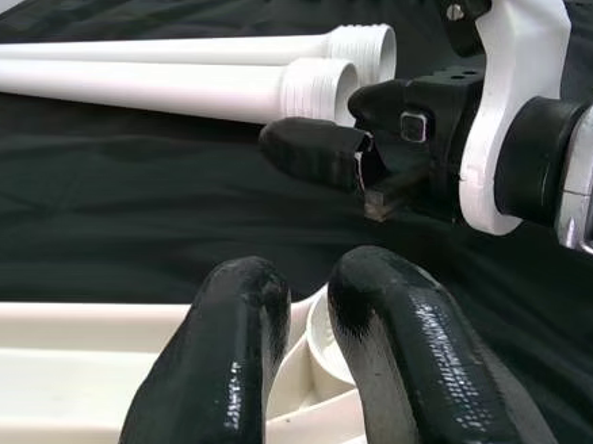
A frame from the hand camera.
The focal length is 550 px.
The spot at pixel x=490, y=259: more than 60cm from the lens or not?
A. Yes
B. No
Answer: B.
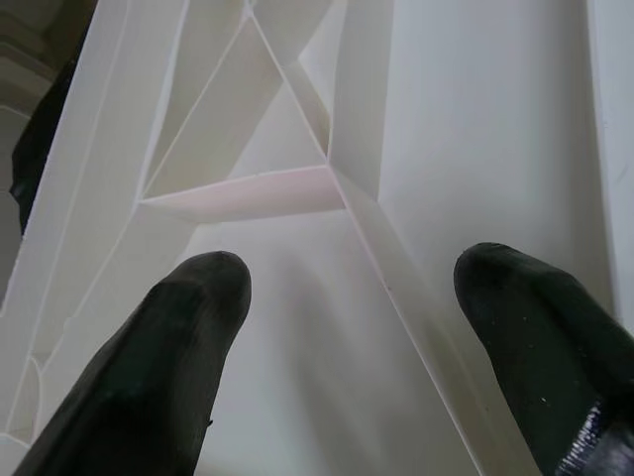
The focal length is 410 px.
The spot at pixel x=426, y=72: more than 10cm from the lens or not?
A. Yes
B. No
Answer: A.
